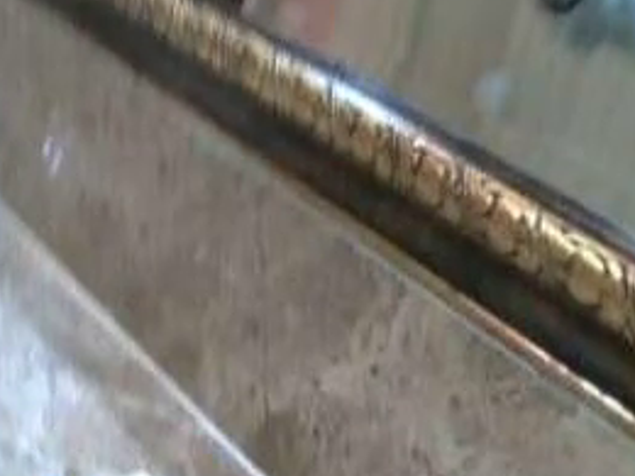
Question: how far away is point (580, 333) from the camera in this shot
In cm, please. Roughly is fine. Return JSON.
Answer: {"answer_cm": 32}

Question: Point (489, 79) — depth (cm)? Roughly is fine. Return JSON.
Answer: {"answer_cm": 209}

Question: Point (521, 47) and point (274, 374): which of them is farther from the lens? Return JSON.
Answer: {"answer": "point (521, 47)"}

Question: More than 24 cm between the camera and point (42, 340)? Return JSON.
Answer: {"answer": true}

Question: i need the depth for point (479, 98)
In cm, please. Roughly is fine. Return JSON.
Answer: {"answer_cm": 210}

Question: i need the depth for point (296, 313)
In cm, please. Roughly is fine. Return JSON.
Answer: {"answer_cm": 43}

